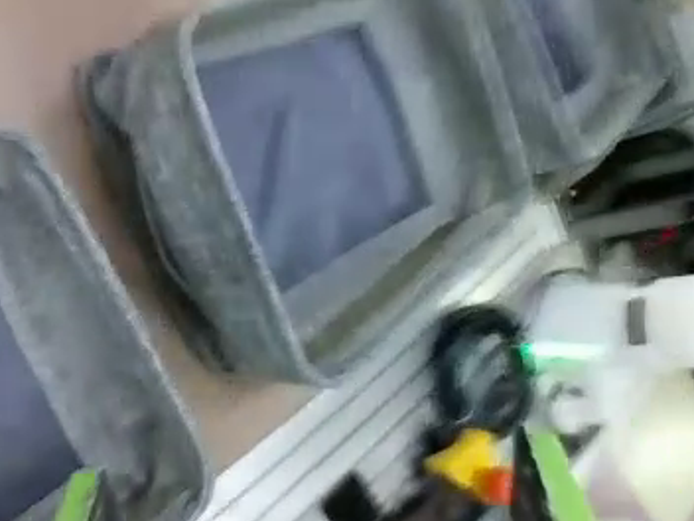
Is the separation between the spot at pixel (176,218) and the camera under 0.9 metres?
yes
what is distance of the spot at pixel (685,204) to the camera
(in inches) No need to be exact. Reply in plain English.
The camera sees the spot at pixel (685,204) at a depth of 80 inches.
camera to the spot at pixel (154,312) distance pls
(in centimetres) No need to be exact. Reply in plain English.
The depth of the spot at pixel (154,312) is 43 centimetres.
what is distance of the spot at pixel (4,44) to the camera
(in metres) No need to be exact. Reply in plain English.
Along the camera's viewing axis, the spot at pixel (4,44) is 0.38 metres out.
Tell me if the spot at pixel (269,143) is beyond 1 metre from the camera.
no
